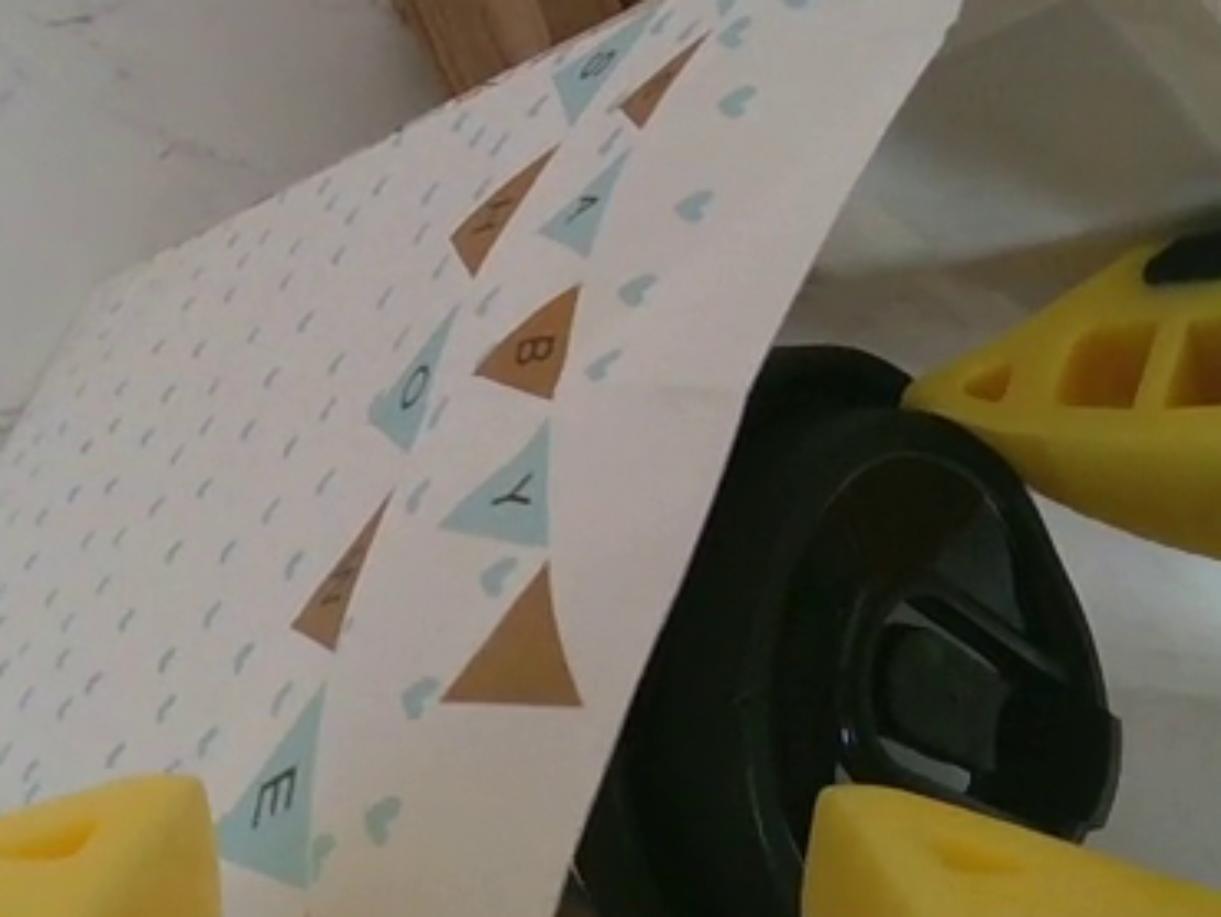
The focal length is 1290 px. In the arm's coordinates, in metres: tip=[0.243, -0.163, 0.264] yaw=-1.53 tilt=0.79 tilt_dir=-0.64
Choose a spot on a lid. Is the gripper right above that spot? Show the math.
Lid: at (905, 651)
Spot straight below the gripper: (499, 845)
Offset right in the image ≈ 0.069 m
Offset up in the image ≈ 0.010 m
Image right, in the arm's axes = (cos(yaw), sin(yaw)) = (cos(-1.53), sin(-1.53)) = (0.041, -0.999)
Image up, in the arm's axes = (-sin(yaw), cos(yaw)) = (0.999, 0.041)
Move = offset right × image right + offset up × image up = 0.069 × (0.041, -0.999) + 0.010 × (0.999, 0.041) = (0.013, -0.069) m
Target = tip + move = (0.243, -0.163) + (0.013, -0.069) = (0.256, -0.232) m
Distance to move = √(0.013² + (-0.069)²) = 0.070 m
Lined up (within 0.02 m)? 0.070 ≥ 0.02, so no
